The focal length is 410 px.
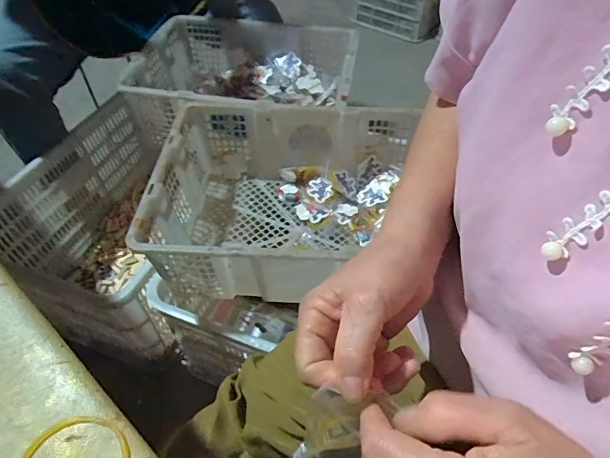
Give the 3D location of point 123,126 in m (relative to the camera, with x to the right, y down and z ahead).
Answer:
(-0.473, -0.267, 1.077)

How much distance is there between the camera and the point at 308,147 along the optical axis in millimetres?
828

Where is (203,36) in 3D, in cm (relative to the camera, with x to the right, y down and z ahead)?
(-24.2, -45.9, 98.1)

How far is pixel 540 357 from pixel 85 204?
1.08 metres

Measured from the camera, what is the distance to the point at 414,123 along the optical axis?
804 mm

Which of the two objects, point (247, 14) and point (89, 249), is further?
point (89, 249)

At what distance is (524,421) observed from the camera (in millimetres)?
193

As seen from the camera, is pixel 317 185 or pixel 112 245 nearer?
pixel 317 185

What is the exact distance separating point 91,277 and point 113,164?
12.09 inches

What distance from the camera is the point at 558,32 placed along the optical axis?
20.4cm

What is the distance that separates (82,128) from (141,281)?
18.37 inches

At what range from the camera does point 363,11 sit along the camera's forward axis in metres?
1.88

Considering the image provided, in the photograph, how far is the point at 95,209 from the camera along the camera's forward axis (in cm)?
108.5

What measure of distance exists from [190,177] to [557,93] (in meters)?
0.66

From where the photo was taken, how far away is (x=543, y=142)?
0.726ft

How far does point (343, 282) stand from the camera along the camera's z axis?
0.870ft

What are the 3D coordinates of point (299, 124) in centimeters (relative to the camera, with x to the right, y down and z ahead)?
(-1.1, -20.1, 79.4)

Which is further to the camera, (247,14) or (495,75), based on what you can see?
(247,14)

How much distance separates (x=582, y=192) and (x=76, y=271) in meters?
1.13

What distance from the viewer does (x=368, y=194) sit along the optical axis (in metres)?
0.85

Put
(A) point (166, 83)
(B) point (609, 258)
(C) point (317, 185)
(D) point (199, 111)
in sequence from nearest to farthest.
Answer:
(B) point (609, 258)
(D) point (199, 111)
(C) point (317, 185)
(A) point (166, 83)

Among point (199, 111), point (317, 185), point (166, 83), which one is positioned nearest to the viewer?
point (199, 111)

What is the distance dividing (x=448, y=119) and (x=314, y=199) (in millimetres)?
497
